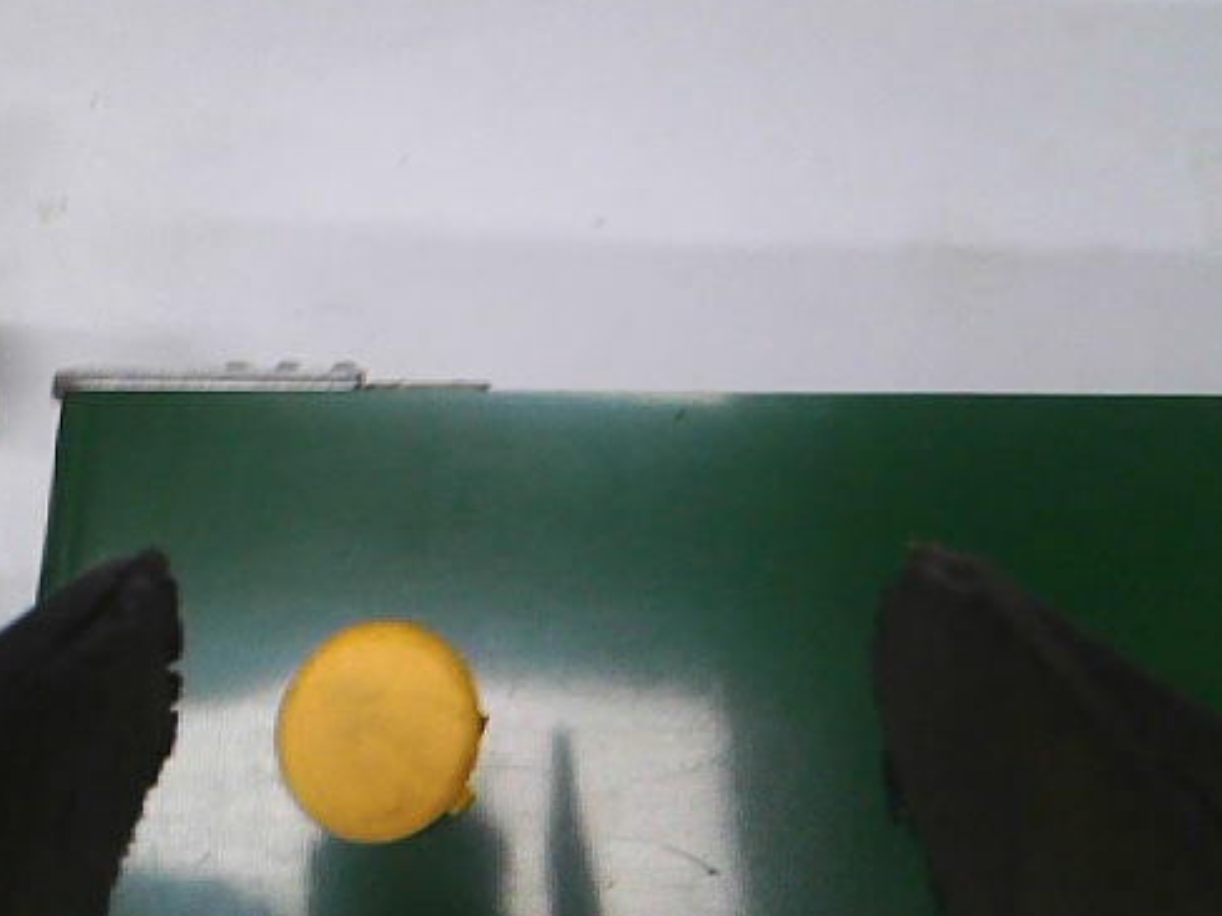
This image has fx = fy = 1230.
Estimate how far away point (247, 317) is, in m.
0.40
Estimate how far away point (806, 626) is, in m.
0.31
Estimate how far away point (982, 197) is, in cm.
43.1
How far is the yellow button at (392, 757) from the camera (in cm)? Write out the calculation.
Actual span ≈ 3.4 cm
Endpoints: (331, 635), (427, 825)
Apparent span = sqrt((427 - 331)^2 + (825 - 635)^2) = 213 px
Depth = focal length * actual span / apparent span = 1230 * 3.4 / 213 = 19.6 cm
